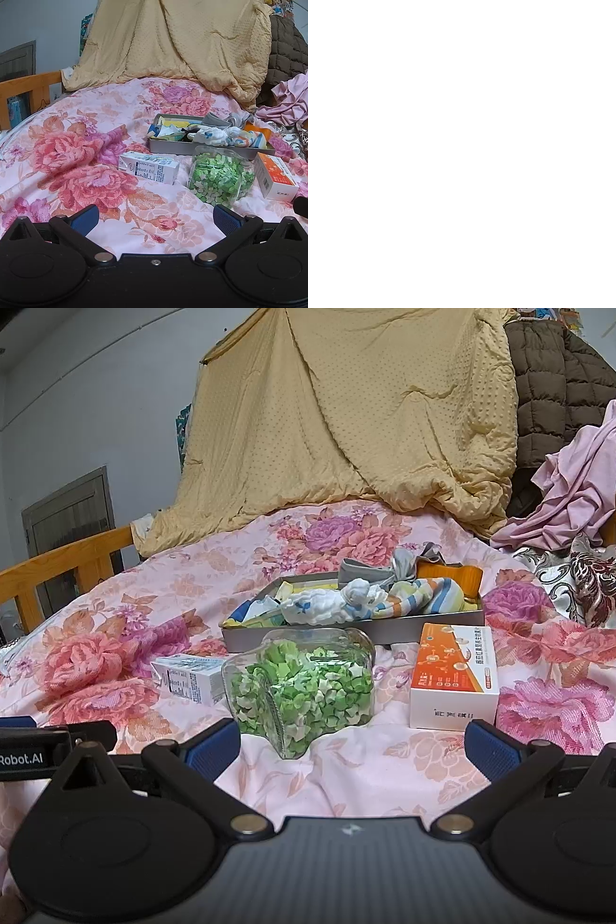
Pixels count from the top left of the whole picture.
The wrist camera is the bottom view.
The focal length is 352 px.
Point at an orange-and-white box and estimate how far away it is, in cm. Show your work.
Position in the image: (453, 676)
Edges: (412, 675), (498, 680)
Size in pixels = sqrt((498 - 412)**2 + (680 - 675)**2) = 86 px
Physical size ~ 7.4 cm
Depth = focal length * physical size / size in pixels = 352 * 7.4 / 86 = 30.3 cm
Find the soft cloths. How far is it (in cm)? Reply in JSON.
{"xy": [349, 597], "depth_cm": 39.5}
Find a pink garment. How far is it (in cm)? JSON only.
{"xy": [600, 470], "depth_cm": 45.6}
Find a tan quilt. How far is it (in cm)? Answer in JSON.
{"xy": [349, 417], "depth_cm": 93.9}
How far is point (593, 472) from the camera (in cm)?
47.0
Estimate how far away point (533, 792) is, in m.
0.06
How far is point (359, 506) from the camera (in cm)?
84.4
